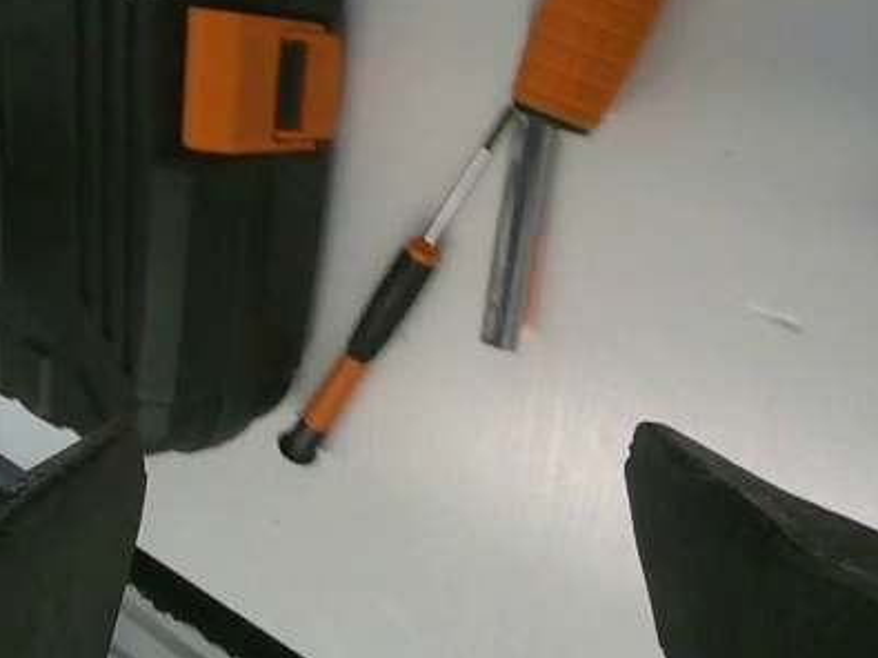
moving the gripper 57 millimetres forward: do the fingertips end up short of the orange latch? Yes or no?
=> Yes
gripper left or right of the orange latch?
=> Right
